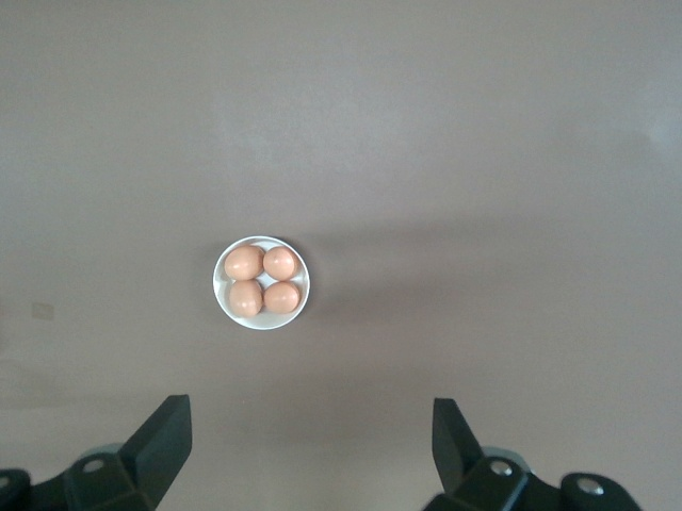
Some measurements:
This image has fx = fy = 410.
Operator: Is the gripper to the left of the bowl at pixel (261, 283) in the image? Return a boolean.
Robot: False
Operator: Suppose you drive the end effector forward by 77 cm. Would you still come up short of the bowl at pixel (261, 283)? Return a boolean.
Robot: False
